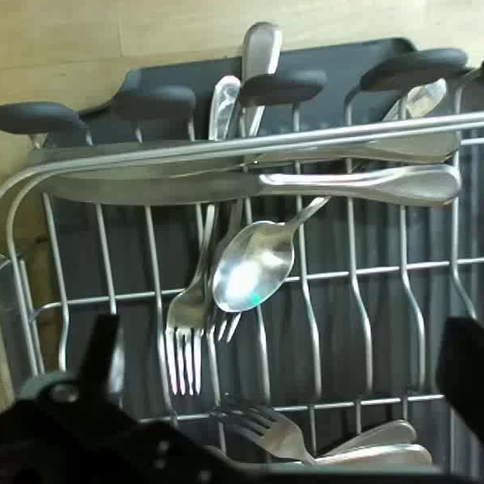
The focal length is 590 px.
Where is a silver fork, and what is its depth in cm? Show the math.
Pixel: (257, 421)
Opposite edges: (225, 401), (314, 458)
Apparent span = sqrt((314 - 225)^2 + (458 - 401)^2) = 106 px
Actual span ≈ 7.0 cm
Distance = focal length * actual span / apparent span = 590 * 7.0 / 106 = 39.0 cm
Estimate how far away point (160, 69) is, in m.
0.370
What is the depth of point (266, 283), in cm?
34.7
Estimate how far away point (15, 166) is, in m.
0.409
